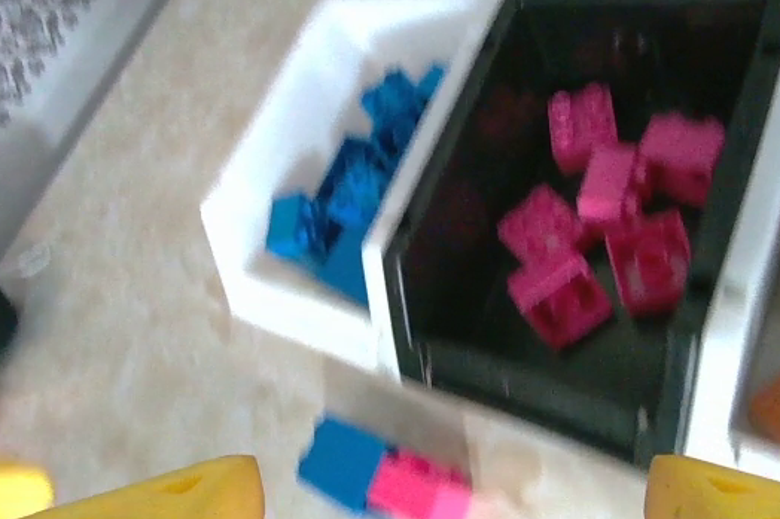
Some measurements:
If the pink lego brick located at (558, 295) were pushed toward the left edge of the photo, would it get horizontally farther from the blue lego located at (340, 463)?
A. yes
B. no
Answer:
B
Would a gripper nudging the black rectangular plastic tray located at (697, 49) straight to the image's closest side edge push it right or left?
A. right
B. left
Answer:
A
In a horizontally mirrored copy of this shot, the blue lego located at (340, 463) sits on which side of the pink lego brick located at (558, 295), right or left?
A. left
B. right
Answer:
B
